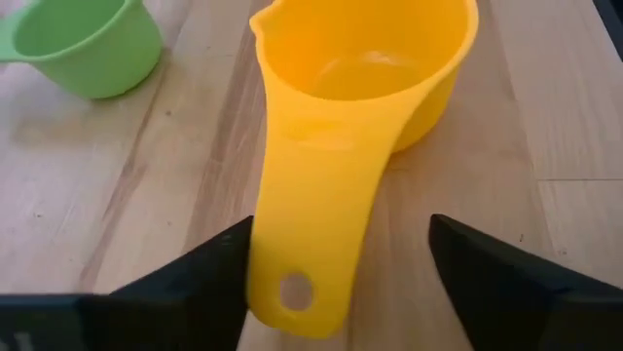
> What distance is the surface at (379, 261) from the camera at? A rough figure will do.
0.12 meters.
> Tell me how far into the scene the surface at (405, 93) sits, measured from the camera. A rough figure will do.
0.09 meters.
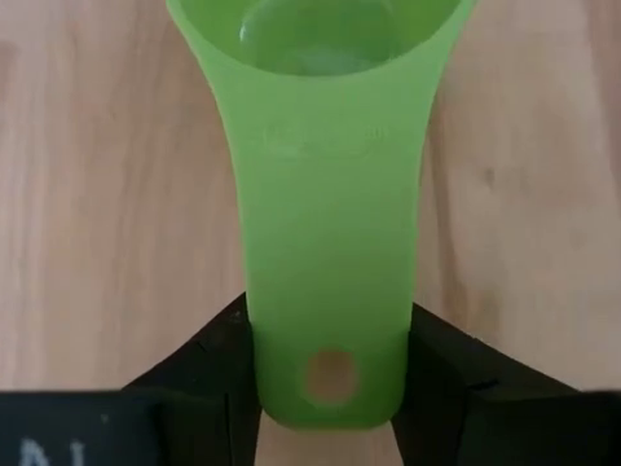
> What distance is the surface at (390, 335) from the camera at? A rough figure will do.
0.08 meters.
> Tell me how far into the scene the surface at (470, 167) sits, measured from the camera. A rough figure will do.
0.12 meters.
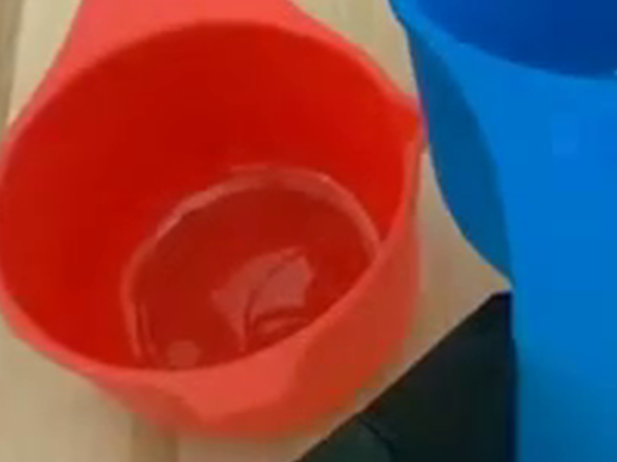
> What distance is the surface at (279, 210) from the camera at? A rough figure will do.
0.26 meters.
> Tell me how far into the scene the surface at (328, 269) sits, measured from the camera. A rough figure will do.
0.25 meters.
